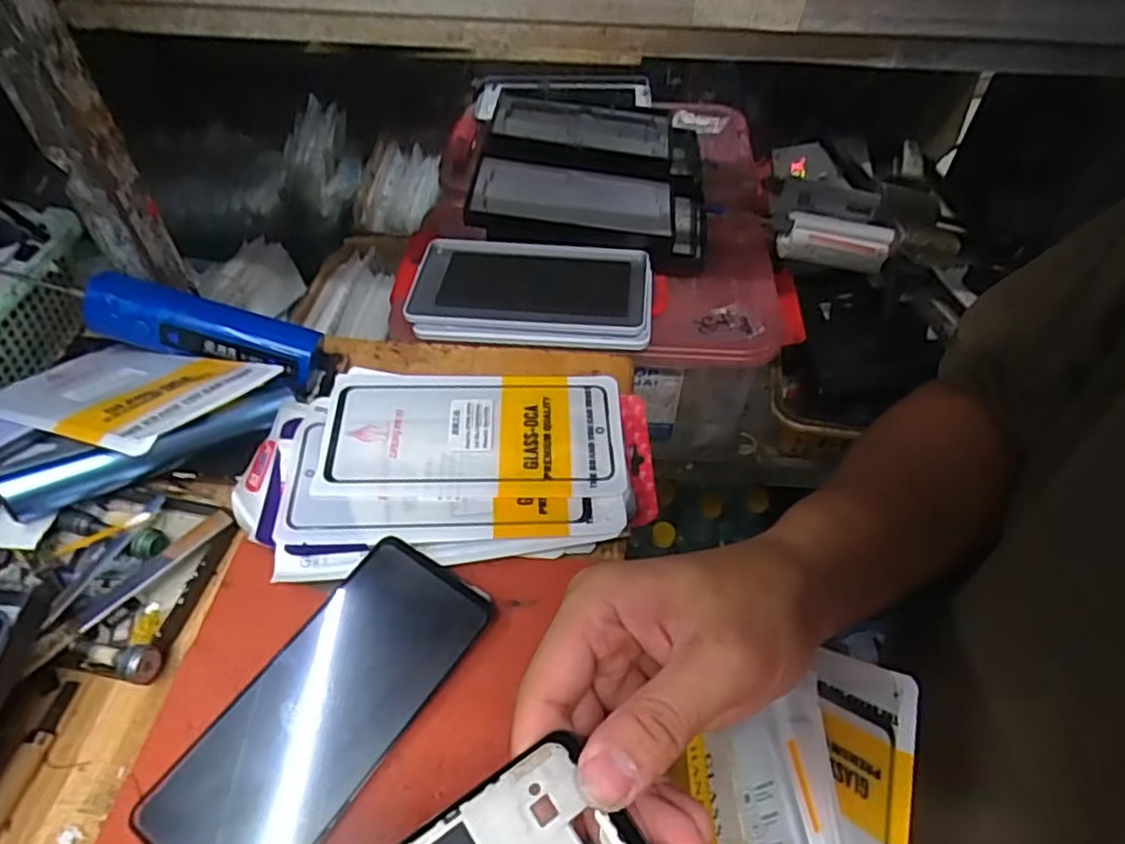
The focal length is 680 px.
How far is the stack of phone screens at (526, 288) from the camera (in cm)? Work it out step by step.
Opposite edges: (410, 288), (652, 301)
Real span: about 19.3 cm
Apparent span = sqrt((652 - 410)^2 + (301 - 288)^2) = 242 px
Distance from the camera = focal length * real span / apparent span = 680 * 19.3 / 242 = 54.2 cm
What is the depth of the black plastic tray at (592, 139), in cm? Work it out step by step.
Opposite edges: (485, 123), (700, 154)
Real span: about 20.7 cm
Apparent span = sqrt((700 - 485)^2 + (154 - 123)^2) = 217 px
Distance from the camera = focal length * real span / apparent span = 680 * 20.7 / 217 = 64.9 cm
